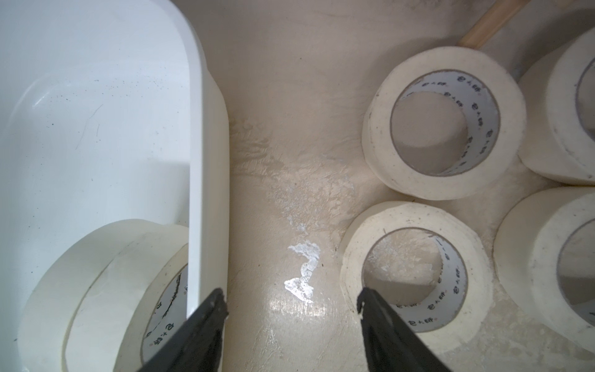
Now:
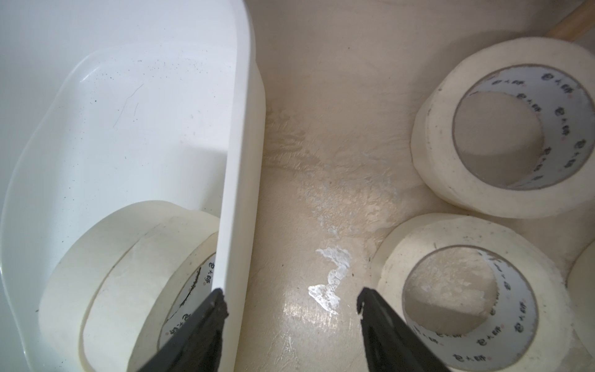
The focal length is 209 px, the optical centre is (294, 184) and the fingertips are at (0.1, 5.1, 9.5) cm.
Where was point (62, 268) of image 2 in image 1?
[37, 296]
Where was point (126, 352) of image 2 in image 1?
[109, 362]
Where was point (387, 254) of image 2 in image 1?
[347, 243]
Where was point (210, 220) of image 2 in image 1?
[182, 232]
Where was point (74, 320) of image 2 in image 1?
[55, 342]
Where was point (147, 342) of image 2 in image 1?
[129, 351]
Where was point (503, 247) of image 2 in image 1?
[437, 225]
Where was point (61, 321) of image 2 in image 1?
[42, 346]
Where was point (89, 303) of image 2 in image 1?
[69, 324]
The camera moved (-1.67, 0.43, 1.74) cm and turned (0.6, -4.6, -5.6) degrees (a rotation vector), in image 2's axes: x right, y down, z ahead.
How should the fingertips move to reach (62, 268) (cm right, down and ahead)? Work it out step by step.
Same point in image 1: (37, 296)
Lens distortion: small
Corrected for the turn = (37, 296) rotated by (-0.6, 4.6, 5.6) degrees = (66, 266)
Shift in x = 66 - 62 = 4 px, too small to triangulate
Depth: about 12.5 cm
Right of the camera: about -13.9 cm
Down from the camera: about 4.7 cm
From the fingertips = (right, down, depth) - fingertips = (-13.9, 4.7, 12.5) - (0.1, 5.1, 9.5) = (-14.0, -0.4, 3.0) cm
Between the fingers? no
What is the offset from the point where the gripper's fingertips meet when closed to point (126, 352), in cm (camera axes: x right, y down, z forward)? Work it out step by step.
Same point in image 1: (109, 362)
Lens distortion: small, but non-square pixels can throw off triangulation
Depth: about 11.1 cm
Right of the camera: about -9.0 cm
Down from the camera: about 8.4 cm
From the fingertips = (right, down, depth) - fingertips = (-9.0, 8.4, 11.1) - (0.1, 5.1, 9.5) = (-9.1, 3.3, 1.6) cm
Between the fingers? no
